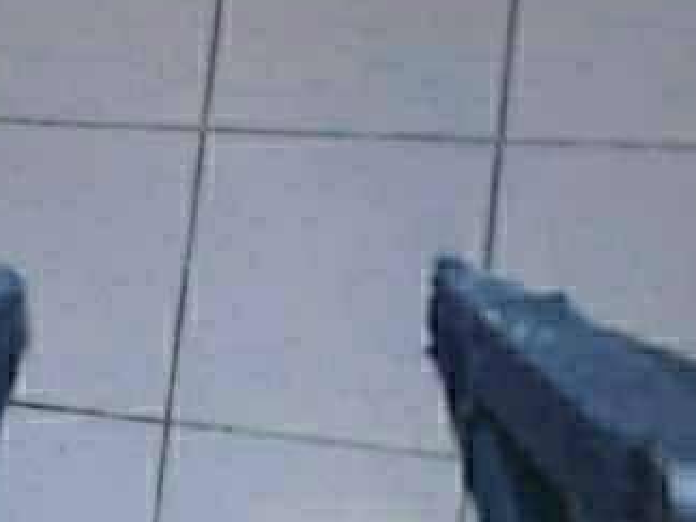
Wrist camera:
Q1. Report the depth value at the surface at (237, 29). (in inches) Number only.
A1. 54

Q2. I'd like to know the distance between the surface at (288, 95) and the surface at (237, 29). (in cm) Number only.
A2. 9

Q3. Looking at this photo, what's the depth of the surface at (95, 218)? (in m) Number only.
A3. 1.38

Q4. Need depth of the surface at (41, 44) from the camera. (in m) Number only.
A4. 1.41

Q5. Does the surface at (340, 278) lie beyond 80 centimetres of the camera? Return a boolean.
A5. True

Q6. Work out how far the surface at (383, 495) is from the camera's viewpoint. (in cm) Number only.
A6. 127

